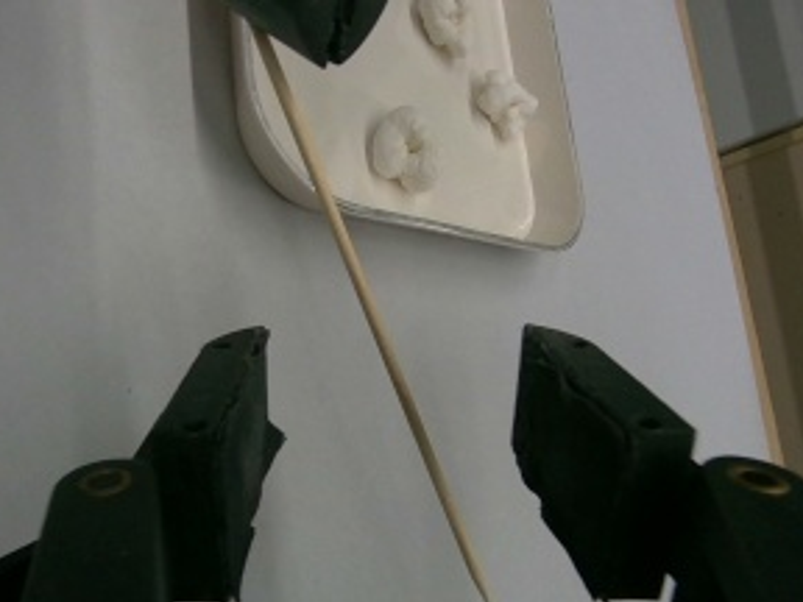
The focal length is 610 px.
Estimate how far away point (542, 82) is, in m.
0.246
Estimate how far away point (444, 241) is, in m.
0.207
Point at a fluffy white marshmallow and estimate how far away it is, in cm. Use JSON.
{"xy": [402, 140], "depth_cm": 18.3}
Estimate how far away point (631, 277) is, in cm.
29.5
